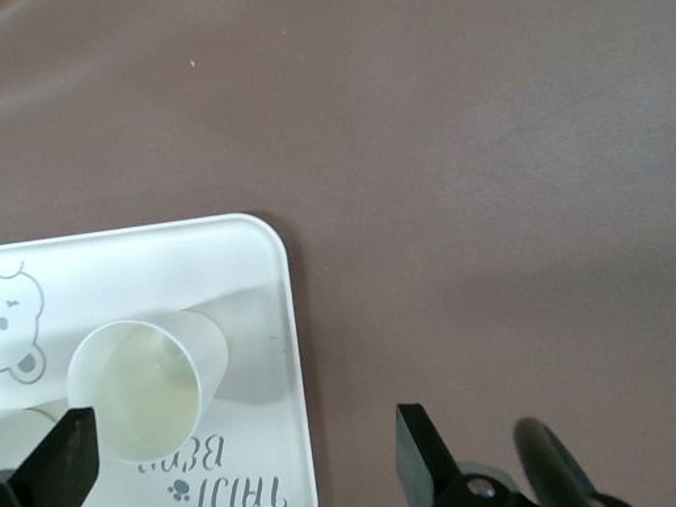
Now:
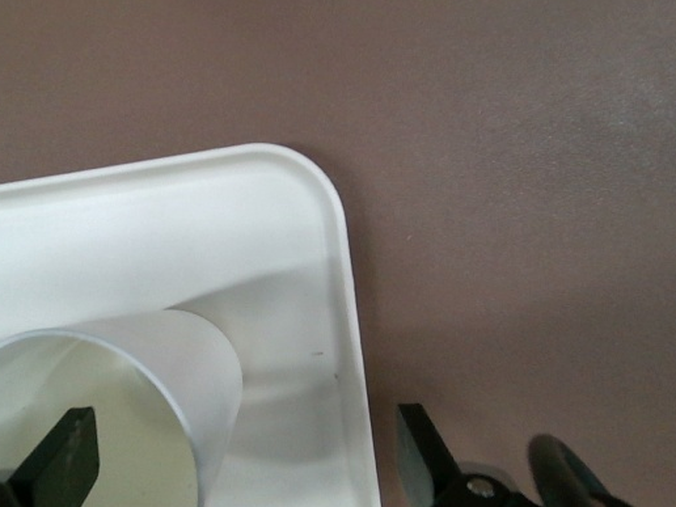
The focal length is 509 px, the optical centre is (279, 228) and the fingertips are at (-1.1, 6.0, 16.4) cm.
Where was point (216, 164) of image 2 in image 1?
[211, 224]
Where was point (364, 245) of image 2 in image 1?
[301, 272]
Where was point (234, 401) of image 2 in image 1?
[221, 364]
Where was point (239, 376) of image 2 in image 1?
[226, 352]
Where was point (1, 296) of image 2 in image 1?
[80, 302]
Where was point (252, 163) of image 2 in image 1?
[232, 224]
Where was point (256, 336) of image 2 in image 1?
[236, 326]
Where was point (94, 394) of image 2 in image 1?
[139, 361]
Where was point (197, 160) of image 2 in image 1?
[199, 222]
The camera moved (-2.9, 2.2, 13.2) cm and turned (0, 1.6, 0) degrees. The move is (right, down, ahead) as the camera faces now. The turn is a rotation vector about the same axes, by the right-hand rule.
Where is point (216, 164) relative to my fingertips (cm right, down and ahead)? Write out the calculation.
In image 1: (211, 224)
Lens distortion: small
Corrected for the turn = (211, 224) rotated by (0, -1.6, 0) degrees = (196, 224)
Disparity in y = 224 - 164 = 60 px
Pixels from centre = 224 - 228 = -4 px
Depth = (focal length × move down - pixels from centre × move ahead) / disparity = (509 × 2.2 - (-4) × 13.2) / 60 = (1119.8 - (-52.8)) / 60 = 1172.6 / 60 = 19.5 cm
Right of the camera = (x - centre x) × depth / focal length = (216 - 279) × 19.5 / 509 = -2.4 cm
Down from the camera = (y - centre y) × depth / focal length = (164 - 228) × 19.5 / 509 = -2.5 cm
Offset = (right, down, depth) - fingertips = (-2.4, -2.5, 19.5) - (-1.1, 6.0, 16.4) = (-1.3, -8.5, 3.1) cm
Between the fingers? no
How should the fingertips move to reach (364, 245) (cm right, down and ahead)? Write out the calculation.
In image 1: (301, 272)
Lens distortion: small
Corrected for the turn = (301, 272) rotated by (0, -1.6, 0) degrees = (287, 272)
Disparity in x = 287 - 364 = -77 px
Pixels from centre = 287 - 279 = 8 px
Depth = (focal length × move right - pixels from centre × move ahead) / disparity = (509 × (-2.9) - 8 × 13.2) / (-77) = (-1476.1 - 105.6) / (-77) = -1581.7 / (-77) = 20.5 cm
Right of the camera = (x - centre x) × depth / focal length = (364 - 279) × 20.5 / 509 = 3.4 cm
Down from the camera = (y - centre y) × depth / focal length = (245 - 228) × 20.5 / 509 = 0.7 cm
Offset = (right, down, depth) - fingertips = (3.4, 0.7, 20.5) - (-1.1, 6.0, 16.4) = (4.5, -5.3, 4.1) cm
Between the fingers? no
